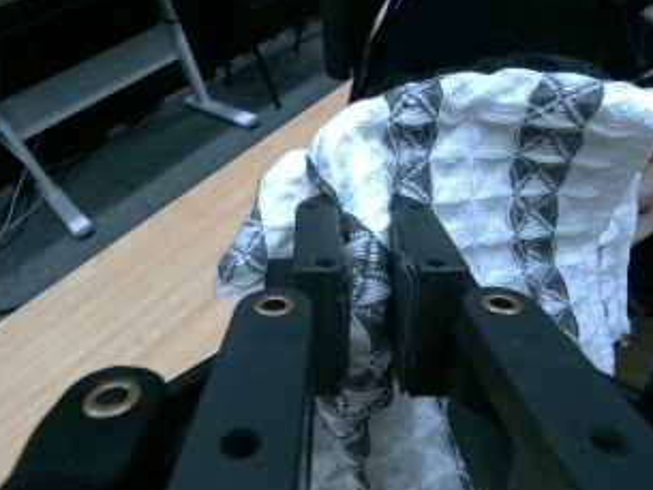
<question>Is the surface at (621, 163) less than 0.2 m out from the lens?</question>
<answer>yes</answer>
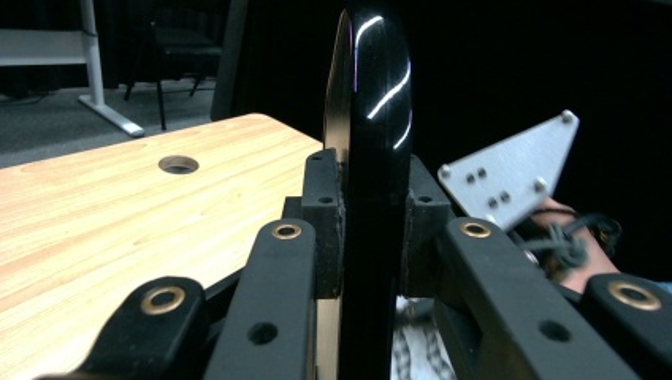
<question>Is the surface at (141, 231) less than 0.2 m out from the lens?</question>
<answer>no</answer>
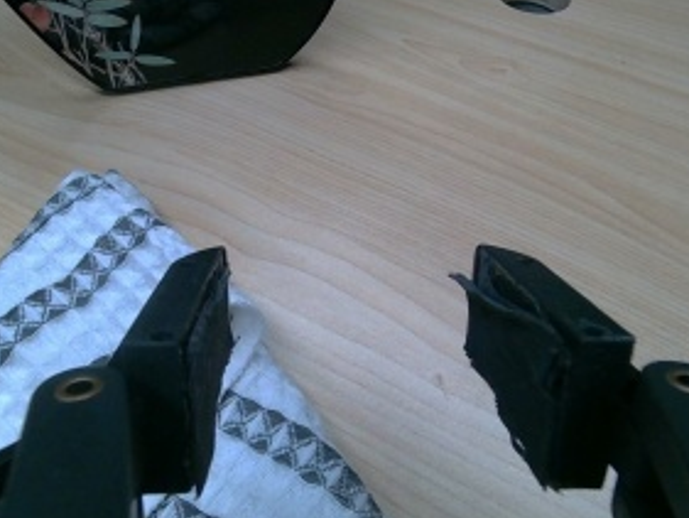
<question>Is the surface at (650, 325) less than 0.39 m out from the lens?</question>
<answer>yes</answer>
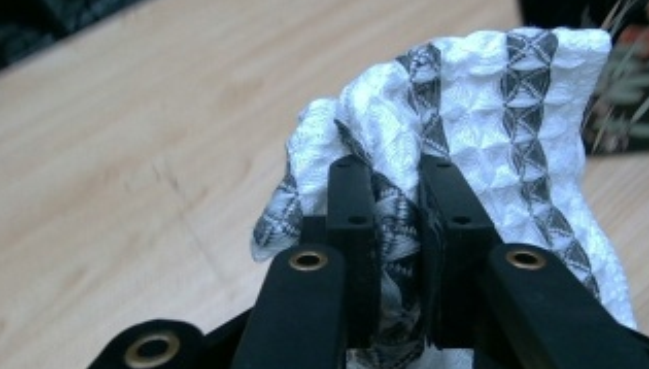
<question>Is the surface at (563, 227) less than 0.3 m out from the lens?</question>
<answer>yes</answer>
